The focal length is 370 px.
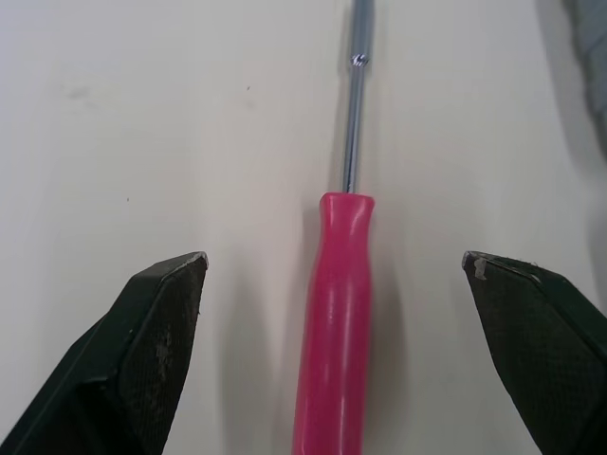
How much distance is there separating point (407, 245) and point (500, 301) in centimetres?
4.7

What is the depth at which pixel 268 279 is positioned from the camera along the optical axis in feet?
0.419

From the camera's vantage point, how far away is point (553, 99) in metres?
0.139

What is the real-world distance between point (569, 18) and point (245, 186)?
5.46 inches

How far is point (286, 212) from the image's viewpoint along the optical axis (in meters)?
0.132

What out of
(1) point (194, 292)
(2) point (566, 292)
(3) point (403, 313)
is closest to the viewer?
(2) point (566, 292)

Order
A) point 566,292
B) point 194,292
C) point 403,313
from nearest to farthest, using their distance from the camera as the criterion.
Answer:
point 566,292, point 194,292, point 403,313

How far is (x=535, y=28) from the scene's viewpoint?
143mm

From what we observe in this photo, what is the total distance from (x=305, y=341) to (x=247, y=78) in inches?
3.91

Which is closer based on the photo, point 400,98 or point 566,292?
point 566,292

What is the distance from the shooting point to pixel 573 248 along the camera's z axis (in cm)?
12.6

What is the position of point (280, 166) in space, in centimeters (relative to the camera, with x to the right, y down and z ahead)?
(-0.9, -2.2, 13.6)

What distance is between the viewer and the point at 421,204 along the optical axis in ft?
0.434

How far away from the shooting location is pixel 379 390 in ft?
0.394

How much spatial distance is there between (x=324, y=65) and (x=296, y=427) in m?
0.125

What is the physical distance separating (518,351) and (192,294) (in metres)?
0.072

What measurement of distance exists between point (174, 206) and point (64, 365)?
0.265ft

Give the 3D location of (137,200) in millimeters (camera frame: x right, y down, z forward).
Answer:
(-60, -10, 133)

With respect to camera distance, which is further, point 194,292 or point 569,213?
point 569,213

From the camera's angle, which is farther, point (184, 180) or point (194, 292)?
point (184, 180)

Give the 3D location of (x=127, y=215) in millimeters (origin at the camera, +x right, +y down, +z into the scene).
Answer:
(-63, -4, 131)

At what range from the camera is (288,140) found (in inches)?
5.41

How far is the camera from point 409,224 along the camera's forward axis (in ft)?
0.429
